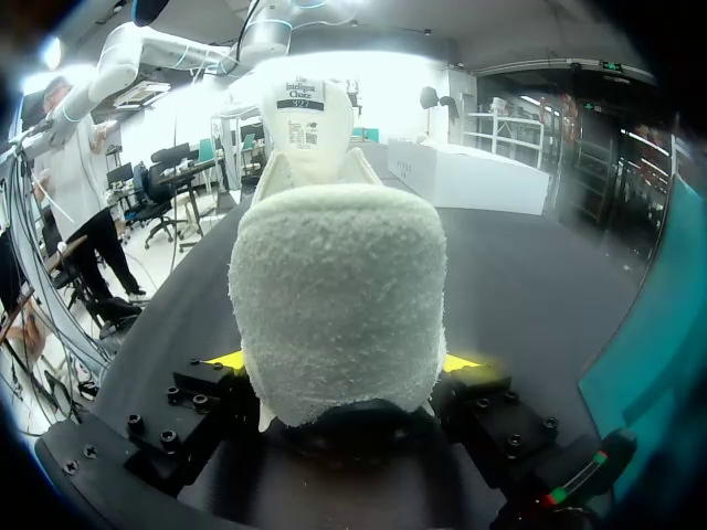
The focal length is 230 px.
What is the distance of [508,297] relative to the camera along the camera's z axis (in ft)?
0.570

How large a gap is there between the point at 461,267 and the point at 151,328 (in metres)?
0.307

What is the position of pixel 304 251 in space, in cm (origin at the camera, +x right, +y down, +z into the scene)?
(-0.9, -0.4, 5.2)

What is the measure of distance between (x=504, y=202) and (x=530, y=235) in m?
0.108

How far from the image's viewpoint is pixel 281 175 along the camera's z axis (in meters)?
0.121

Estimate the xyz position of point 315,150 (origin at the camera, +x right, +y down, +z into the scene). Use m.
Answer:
(-0.018, -0.069, 0.124)

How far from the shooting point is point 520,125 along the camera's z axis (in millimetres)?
2514

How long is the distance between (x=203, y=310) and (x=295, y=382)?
159mm

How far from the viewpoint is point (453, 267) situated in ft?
0.714

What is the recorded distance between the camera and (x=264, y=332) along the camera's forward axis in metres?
0.061

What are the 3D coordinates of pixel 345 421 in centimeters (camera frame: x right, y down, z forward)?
(0.0, 4.8, 6.2)

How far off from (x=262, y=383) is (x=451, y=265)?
0.683 feet

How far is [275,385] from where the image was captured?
65 mm

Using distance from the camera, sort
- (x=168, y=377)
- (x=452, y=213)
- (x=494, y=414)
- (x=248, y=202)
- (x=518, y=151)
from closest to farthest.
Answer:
1. (x=494, y=414)
2. (x=168, y=377)
3. (x=452, y=213)
4. (x=248, y=202)
5. (x=518, y=151)

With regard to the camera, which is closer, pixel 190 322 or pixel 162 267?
pixel 190 322

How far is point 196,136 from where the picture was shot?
10.901 feet

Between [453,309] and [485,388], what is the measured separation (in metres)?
0.115

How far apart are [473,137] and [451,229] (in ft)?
17.640

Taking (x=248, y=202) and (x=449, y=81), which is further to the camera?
(x=449, y=81)

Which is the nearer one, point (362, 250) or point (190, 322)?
point (362, 250)

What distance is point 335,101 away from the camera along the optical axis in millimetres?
117

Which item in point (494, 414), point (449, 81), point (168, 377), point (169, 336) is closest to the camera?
point (494, 414)

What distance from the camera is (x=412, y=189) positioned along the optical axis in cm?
46.4
